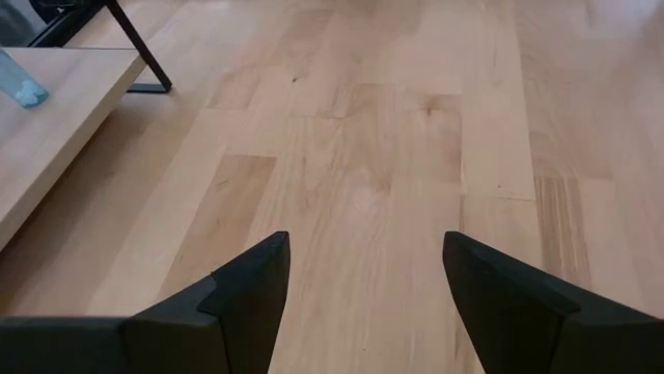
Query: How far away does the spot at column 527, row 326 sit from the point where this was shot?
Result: 6.6cm
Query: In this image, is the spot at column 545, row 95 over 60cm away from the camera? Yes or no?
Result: no
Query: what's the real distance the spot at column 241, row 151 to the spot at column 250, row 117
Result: 3.8cm
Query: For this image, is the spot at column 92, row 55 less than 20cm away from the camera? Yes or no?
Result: no
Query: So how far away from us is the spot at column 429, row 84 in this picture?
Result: 28.7cm
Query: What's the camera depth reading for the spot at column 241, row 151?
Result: 27.8cm
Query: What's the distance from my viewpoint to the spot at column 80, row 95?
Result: 27.9cm
